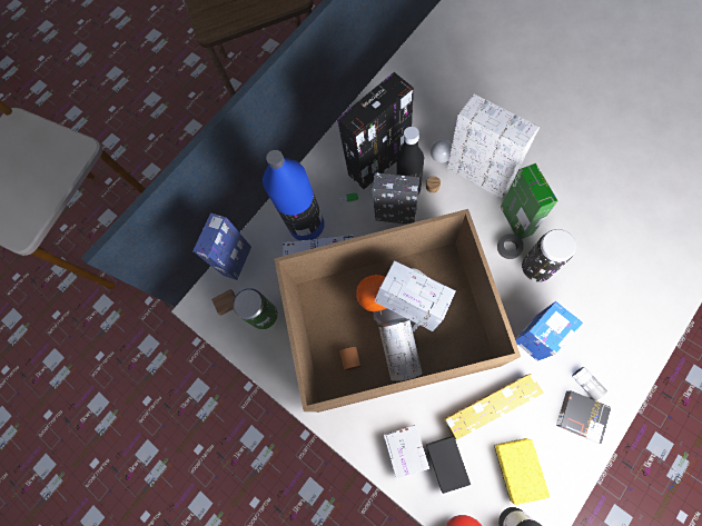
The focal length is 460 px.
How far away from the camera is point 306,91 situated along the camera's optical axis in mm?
1227

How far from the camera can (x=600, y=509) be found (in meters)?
1.45

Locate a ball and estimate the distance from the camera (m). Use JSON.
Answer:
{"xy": [441, 150], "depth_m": 1.092}

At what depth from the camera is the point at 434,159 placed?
3.662 feet

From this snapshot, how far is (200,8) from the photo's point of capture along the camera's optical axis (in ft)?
5.45

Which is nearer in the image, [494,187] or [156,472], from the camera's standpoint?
[494,187]

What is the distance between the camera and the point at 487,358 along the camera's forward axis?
979mm

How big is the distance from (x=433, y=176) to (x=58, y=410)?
63.69 inches

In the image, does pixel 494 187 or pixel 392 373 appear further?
pixel 494 187

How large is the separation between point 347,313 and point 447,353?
9.31 inches

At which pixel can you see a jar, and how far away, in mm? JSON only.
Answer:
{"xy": [549, 255], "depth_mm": 887}

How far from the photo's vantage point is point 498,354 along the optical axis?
931mm

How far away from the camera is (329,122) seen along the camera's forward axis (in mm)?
1429

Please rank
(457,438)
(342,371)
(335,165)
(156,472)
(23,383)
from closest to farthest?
1. (457,438)
2. (342,371)
3. (335,165)
4. (156,472)
5. (23,383)

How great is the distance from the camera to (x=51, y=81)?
222.8 cm

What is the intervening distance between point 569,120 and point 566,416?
0.71 m

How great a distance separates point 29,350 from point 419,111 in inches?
68.07

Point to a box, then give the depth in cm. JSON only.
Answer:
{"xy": [549, 331], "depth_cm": 86.3}

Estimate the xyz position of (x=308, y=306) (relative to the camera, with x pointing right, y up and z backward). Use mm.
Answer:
(-97, -100, -1054)

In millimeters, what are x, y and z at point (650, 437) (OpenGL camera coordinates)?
(976, -570, -1496)

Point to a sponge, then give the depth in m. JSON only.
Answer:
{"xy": [522, 472], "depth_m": 0.873}
